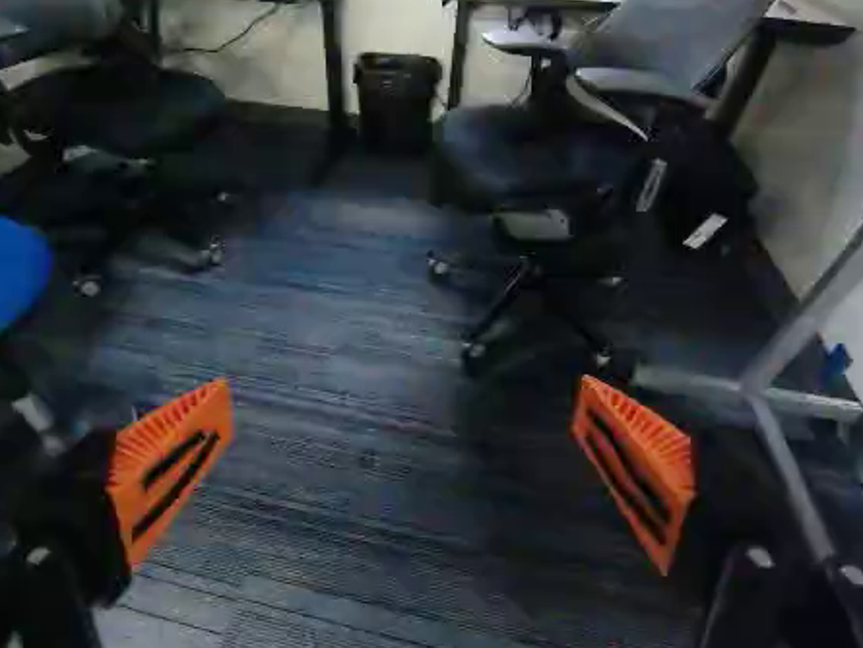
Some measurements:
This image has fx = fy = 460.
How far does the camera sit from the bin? approximately 2.05 meters
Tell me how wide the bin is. approximately 0.34 meters
